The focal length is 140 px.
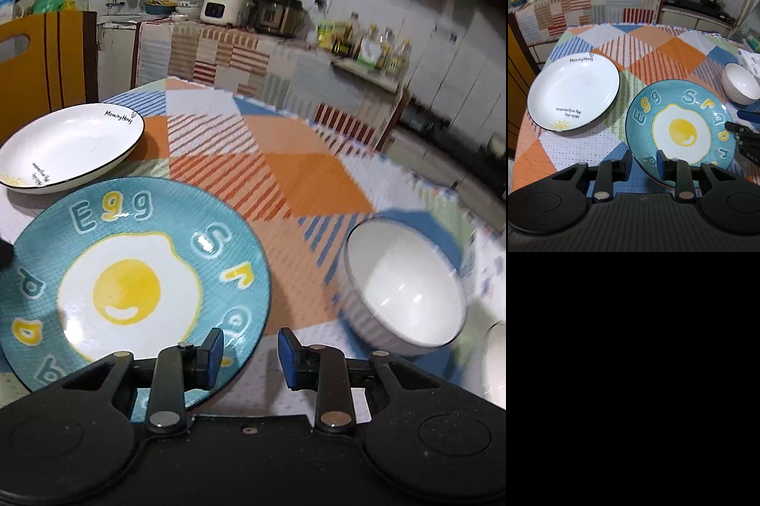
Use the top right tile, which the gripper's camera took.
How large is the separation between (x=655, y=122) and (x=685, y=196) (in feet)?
0.656

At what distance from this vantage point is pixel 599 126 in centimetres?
26.4

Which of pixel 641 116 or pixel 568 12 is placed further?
pixel 568 12

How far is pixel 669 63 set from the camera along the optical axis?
347 mm

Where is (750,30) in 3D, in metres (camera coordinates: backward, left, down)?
(-0.342, -0.467, -0.387)

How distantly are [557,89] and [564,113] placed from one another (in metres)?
0.071

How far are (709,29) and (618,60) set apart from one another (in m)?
1.269

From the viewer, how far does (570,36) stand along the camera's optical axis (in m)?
0.398

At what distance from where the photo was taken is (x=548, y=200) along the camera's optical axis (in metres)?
0.051

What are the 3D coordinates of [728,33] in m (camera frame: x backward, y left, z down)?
(-1.012, -0.953, -0.945)

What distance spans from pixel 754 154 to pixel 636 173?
7.23 inches

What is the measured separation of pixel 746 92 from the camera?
295 millimetres

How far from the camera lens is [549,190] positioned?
0.058 m

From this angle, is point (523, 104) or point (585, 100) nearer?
point (585, 100)

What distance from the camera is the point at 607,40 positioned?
382 millimetres

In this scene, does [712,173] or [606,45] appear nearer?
[712,173]

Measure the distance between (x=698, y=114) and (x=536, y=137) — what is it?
32.8 centimetres

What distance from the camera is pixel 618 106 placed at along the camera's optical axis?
28.4 centimetres

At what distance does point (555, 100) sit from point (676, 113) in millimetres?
252

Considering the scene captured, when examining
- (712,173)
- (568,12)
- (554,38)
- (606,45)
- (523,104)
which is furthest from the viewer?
(554,38)

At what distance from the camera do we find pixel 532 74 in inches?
18.21

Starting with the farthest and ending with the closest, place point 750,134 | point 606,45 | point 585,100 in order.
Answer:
1. point 606,45
2. point 585,100
3. point 750,134

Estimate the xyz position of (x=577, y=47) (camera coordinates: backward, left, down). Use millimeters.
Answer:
(-366, 174, -233)
